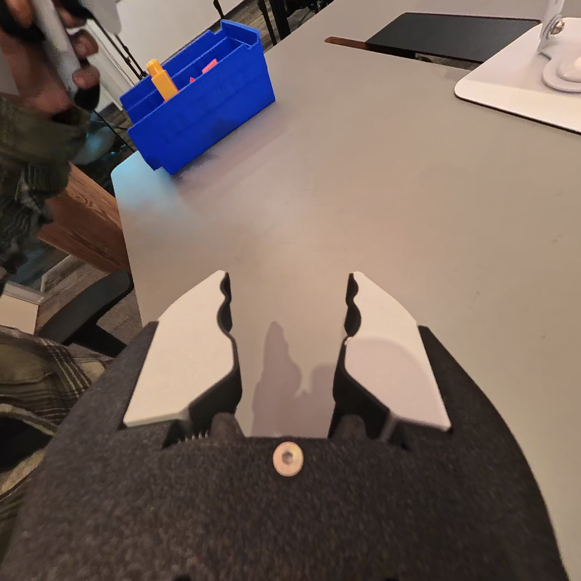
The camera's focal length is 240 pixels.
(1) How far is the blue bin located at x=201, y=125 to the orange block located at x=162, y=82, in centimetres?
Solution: 11.8
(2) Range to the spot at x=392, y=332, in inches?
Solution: 3.4
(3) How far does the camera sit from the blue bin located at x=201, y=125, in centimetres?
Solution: 46.5
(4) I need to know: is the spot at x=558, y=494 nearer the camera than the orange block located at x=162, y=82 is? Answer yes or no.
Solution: Yes.
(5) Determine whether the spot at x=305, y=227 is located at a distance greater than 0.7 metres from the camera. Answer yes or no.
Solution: No.
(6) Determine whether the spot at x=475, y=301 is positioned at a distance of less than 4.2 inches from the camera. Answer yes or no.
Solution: No.
